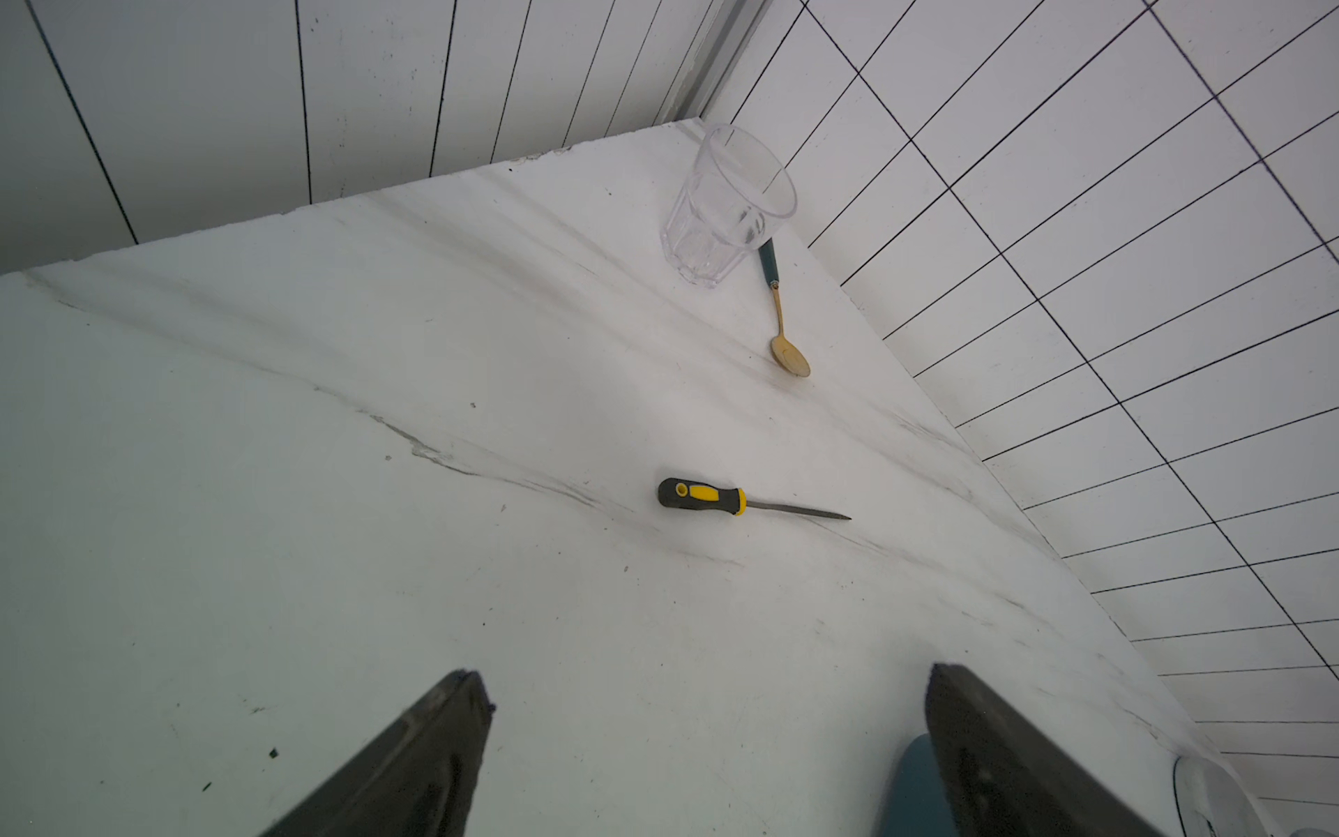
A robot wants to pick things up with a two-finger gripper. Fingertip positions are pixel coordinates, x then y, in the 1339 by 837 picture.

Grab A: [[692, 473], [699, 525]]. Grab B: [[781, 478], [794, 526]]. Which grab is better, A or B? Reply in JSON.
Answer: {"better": "A", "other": "slips"}

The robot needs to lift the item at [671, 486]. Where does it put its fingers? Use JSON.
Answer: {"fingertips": [[696, 548], [726, 460]]}

